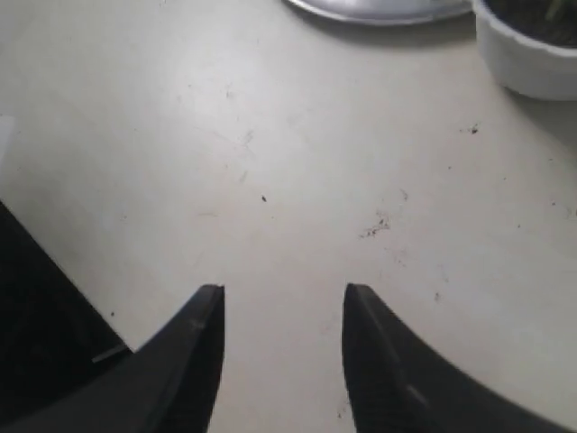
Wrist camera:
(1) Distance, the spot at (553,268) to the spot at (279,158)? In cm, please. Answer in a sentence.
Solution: From the spot at (553,268) to the spot at (279,158) it is 18.2 cm.
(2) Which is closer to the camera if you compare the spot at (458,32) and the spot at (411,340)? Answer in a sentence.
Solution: Looking at the spot at (458,32) and the spot at (411,340), what sits nearer the lens is the spot at (411,340).
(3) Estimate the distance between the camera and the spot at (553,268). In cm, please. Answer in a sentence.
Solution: The estimated depth of the spot at (553,268) from the camera is 25.1 cm.
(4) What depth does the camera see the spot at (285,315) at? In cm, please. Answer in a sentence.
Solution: The distance from the camera to the spot at (285,315) is 28.5 cm.
